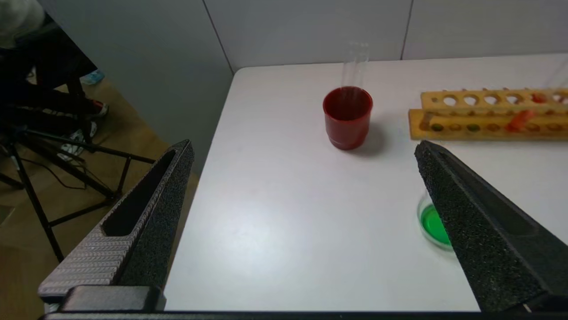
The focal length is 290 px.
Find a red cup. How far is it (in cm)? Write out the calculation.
Location: (348, 102)
Edge pixels: (347, 86), (347, 149)
Span in pixels = 149 - 86 = 63 px
True span: about 11.1 cm
Depth = focal length * true span / span in pixels = 290 * 11.1 / 63 = 51.1 cm
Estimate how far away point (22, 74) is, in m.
1.31
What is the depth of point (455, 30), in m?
0.56
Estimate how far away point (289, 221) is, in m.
0.48
